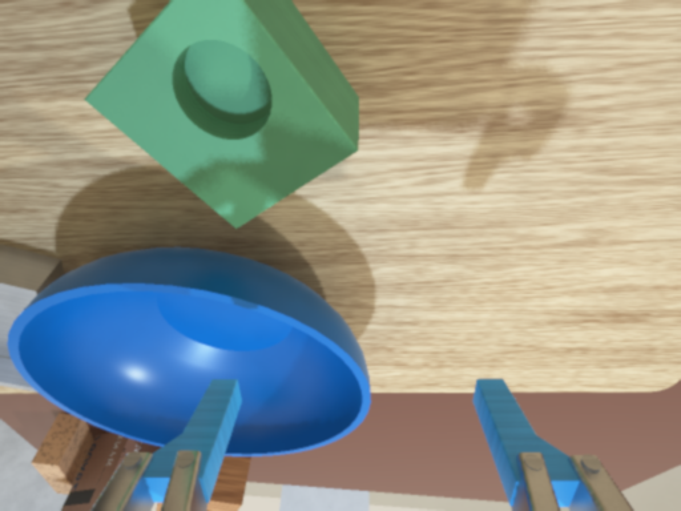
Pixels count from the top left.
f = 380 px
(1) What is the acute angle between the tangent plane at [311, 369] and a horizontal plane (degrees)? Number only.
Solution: 38
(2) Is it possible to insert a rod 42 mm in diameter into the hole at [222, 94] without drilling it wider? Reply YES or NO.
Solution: NO.
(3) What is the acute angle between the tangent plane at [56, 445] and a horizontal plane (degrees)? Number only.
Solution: 90
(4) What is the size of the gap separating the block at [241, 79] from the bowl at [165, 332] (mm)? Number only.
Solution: 23
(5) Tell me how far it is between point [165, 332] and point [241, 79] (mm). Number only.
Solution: 206
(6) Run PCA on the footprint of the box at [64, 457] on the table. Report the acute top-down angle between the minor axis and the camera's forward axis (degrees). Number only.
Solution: 74
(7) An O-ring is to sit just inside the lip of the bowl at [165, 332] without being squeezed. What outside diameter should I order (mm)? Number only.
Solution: 182
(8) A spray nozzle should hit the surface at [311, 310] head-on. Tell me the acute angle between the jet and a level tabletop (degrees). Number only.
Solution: 9
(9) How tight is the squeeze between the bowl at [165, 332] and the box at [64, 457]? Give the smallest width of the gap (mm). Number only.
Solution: 166
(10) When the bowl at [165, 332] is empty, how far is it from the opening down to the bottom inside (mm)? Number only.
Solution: 57
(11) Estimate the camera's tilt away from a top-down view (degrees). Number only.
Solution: 44
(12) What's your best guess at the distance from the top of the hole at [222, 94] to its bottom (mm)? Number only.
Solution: 11
